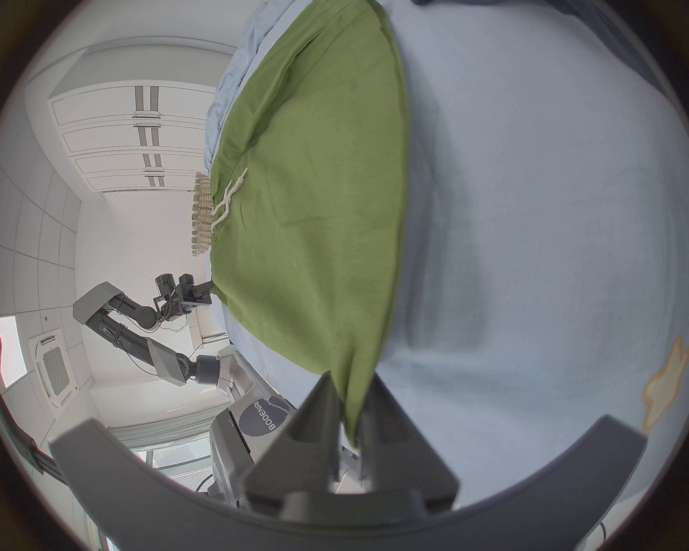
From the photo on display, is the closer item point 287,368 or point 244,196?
point 287,368

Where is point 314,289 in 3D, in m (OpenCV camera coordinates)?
(-0.017, 0.008, 0.111)

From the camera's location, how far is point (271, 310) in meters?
0.147

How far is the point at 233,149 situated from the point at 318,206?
0.215m

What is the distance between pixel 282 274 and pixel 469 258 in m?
0.128

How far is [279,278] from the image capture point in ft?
0.488

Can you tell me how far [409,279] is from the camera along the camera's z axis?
7.8cm

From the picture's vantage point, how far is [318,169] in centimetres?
10.9

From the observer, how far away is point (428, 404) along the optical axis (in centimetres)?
7.3

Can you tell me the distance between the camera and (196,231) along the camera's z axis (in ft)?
1.416

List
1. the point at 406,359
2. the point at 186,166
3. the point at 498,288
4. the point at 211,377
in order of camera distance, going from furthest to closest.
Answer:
the point at 186,166
the point at 211,377
the point at 406,359
the point at 498,288

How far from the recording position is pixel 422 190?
69 millimetres

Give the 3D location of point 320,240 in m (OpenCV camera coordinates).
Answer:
(-0.014, -0.021, 0.110)

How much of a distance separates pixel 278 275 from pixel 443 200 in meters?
0.131

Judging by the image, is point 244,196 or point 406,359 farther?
point 244,196

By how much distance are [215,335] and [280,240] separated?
375.6 cm

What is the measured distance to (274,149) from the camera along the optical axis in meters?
0.156

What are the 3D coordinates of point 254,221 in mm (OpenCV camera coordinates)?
(-99, -60, 190)

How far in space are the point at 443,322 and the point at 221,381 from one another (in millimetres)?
552

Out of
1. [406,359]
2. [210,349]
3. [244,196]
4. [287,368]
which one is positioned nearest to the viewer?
[406,359]

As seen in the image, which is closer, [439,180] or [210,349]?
[439,180]

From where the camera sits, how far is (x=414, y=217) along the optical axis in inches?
2.90

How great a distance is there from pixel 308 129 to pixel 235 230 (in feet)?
0.616
